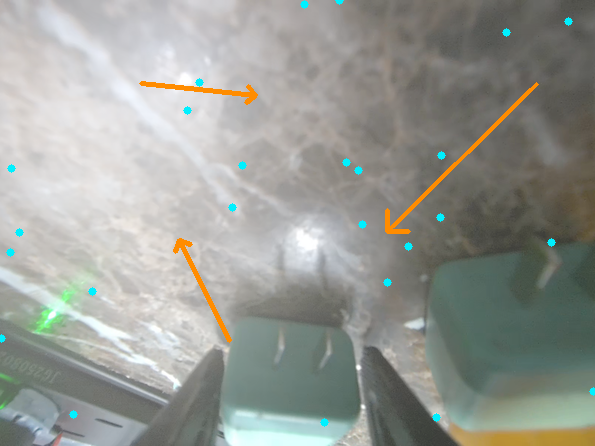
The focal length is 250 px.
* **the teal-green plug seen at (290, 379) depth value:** 2.8 inches.
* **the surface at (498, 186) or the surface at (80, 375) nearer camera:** The surface at (498, 186).
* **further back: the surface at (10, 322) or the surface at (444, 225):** The surface at (10, 322).
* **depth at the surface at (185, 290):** 3.1 inches.
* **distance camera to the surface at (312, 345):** 3.0 inches.
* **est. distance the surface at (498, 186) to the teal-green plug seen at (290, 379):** 2.7 inches.
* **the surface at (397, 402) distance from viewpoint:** 2.7 inches.
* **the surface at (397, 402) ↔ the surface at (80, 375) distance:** 5.6 inches.
